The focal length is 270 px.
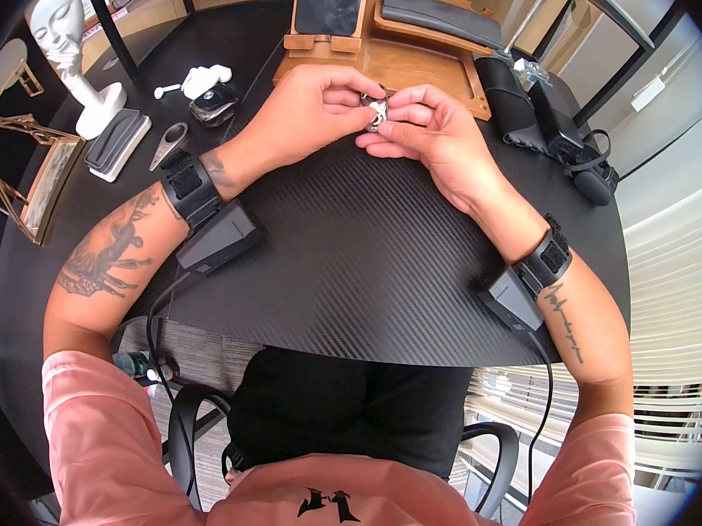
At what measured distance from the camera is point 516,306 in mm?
191

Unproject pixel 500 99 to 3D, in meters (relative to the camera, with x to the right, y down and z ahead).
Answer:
(0.208, -0.227, 0.282)

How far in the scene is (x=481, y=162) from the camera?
18.6 centimetres

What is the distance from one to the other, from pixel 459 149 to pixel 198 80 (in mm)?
331

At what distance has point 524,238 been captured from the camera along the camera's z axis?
0.19 meters

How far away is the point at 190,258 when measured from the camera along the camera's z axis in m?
0.19

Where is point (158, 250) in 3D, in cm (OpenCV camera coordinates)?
(-16.1, -0.9, 18.4)

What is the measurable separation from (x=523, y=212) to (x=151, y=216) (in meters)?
0.30

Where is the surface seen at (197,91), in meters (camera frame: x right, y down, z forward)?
(-0.196, -0.216, 0.250)

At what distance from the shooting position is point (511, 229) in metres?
0.19

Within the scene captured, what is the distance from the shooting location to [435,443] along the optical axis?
386 mm

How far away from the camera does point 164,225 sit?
0.18 m

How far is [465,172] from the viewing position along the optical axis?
187mm

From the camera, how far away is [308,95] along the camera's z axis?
0.18 m

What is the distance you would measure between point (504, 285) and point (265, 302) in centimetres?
20.8

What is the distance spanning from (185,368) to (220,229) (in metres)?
0.97
